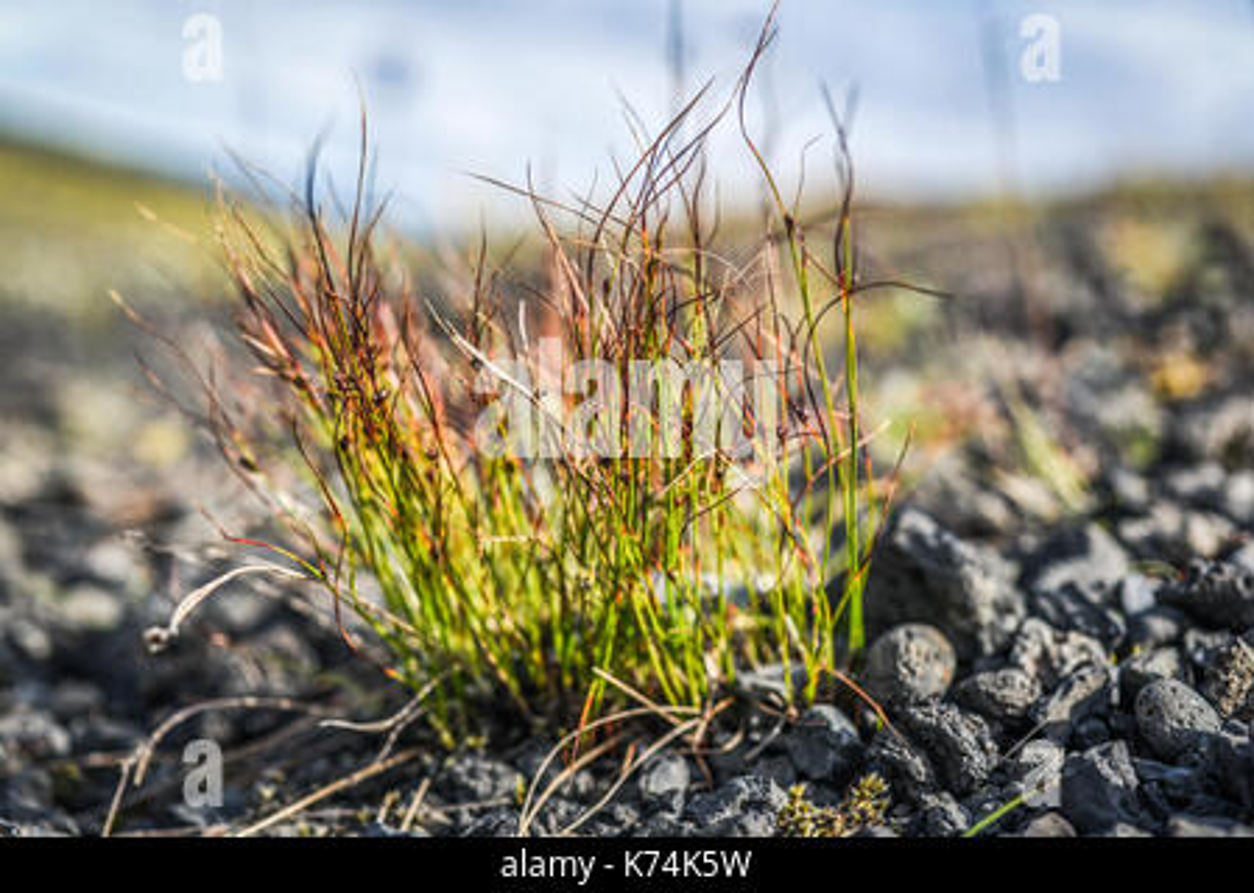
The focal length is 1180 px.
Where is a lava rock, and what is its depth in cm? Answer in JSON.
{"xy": [942, 587], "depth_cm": 28.9}
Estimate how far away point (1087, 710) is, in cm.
26.1
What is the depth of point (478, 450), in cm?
27.4
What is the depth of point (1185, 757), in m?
0.24
